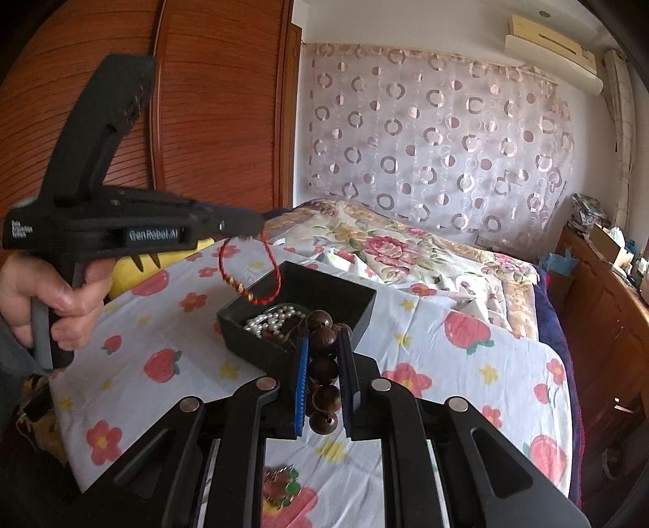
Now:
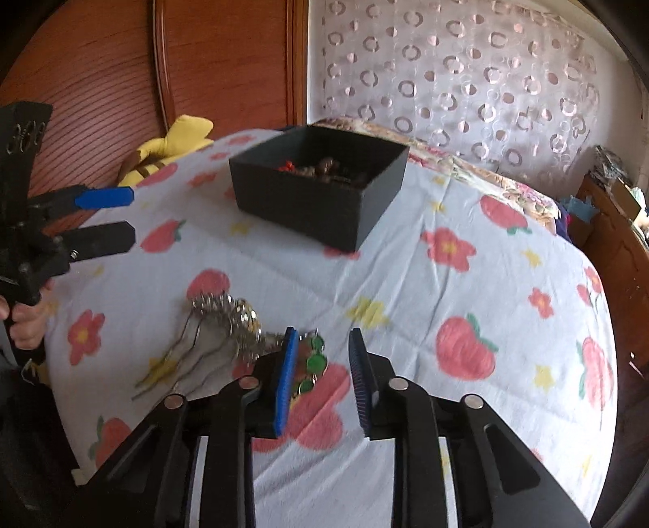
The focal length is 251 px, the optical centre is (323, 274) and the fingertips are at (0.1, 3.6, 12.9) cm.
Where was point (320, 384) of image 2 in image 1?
[295, 501]
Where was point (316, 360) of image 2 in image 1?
[292, 485]
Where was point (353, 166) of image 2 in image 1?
[333, 308]
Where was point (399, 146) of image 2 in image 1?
[371, 288]
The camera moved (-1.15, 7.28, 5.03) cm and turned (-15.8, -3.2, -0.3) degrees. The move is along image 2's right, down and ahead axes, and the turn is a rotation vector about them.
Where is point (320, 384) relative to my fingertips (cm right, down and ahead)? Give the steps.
Match in image 1: (295, 501)
Lens distortion: too large to triangulate
Estimated depth ≈ 12.8 cm
Right of the camera ≈ -0.2 cm
Down from the camera ≈ 6.1 cm
From the fingertips = (right, down, depth) - fingertips = (-0.2, 6.1, 12.8) - (0.1, 3.6, 12.9) = (-0.3, 2.5, -0.1) cm
Between the fingers? no
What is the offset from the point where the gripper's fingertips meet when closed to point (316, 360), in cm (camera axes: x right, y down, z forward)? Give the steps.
Match in image 1: (292, 485)
Lens distortion: too large to triangulate
Estimated depth ≈ 12.1 cm
Right of the camera ≈ -0.4 cm
Down from the camera ≈ 4.3 cm
From the fingertips = (right, down, depth) - fingertips = (-0.4, 4.3, 12.1) - (0.1, 3.6, 12.9) = (-0.5, 0.7, -0.8) cm
Between the fingers? yes
